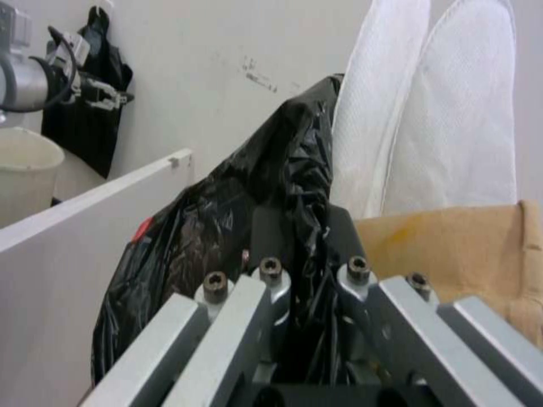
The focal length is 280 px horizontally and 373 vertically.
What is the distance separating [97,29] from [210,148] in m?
0.44

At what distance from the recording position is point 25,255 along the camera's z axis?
33.1cm

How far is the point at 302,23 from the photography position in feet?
2.81

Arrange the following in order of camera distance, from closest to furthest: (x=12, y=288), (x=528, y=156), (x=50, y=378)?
(x=12, y=288) < (x=50, y=378) < (x=528, y=156)

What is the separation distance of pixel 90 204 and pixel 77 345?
0.758 feet

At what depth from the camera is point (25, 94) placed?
0.46m

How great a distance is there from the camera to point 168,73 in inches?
35.62

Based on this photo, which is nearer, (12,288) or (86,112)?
(12,288)

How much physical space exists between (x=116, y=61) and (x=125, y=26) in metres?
0.10

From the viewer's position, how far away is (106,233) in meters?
0.51

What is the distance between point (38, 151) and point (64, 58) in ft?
1.33

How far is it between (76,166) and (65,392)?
0.63 m

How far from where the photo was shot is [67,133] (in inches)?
34.99

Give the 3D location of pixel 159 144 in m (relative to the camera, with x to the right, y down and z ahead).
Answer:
(-0.386, -0.148, 0.944)

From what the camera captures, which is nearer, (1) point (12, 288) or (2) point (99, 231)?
(1) point (12, 288)

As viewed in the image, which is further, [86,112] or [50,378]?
[86,112]

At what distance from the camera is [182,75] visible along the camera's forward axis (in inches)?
35.62

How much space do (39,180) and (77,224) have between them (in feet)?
1.51

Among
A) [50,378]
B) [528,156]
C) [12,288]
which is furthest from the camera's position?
[528,156]

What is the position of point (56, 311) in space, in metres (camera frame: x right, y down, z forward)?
(-0.337, 0.129, 0.424)

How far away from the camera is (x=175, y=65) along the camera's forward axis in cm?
90.0

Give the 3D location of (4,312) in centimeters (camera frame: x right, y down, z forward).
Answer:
(-32.4, 10.0, 32.9)

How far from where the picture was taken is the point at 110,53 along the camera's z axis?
865 millimetres
